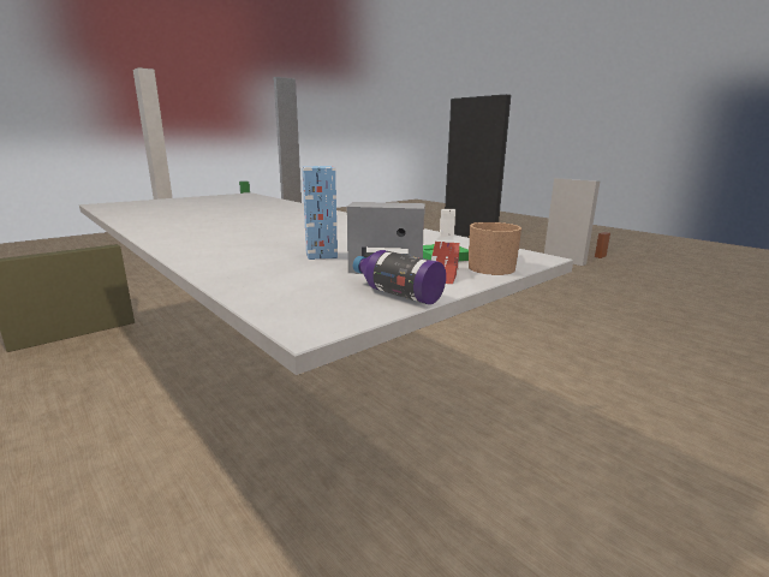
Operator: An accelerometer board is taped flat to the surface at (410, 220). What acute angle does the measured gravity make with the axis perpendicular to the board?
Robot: approximately 90 deg
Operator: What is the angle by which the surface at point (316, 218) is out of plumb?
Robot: approximately 0 deg
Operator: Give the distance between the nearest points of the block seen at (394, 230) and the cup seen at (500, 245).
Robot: approximately 9 cm
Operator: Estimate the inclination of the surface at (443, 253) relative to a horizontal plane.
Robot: approximately 36 deg
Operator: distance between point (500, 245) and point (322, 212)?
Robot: approximately 37 cm
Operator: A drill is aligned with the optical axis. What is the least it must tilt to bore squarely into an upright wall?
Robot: approximately 19 deg
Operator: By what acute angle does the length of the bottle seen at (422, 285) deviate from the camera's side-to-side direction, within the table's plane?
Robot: approximately 40 deg
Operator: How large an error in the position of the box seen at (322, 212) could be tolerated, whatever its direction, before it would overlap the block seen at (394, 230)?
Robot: approximately 6 cm
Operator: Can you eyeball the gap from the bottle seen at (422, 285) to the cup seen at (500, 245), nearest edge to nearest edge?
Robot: approximately 17 cm
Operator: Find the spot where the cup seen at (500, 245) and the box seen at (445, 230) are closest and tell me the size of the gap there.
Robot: approximately 26 cm
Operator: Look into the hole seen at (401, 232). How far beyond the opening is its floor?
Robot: approximately 3 cm
